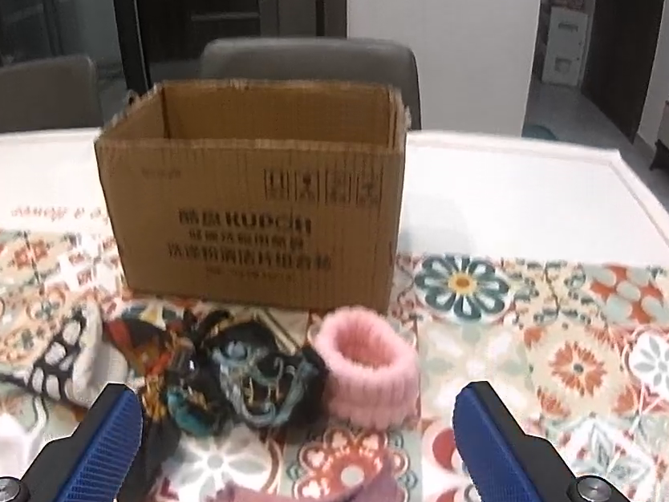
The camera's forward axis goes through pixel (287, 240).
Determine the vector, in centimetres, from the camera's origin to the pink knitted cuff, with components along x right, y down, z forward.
4.6, 8.2, 29.6
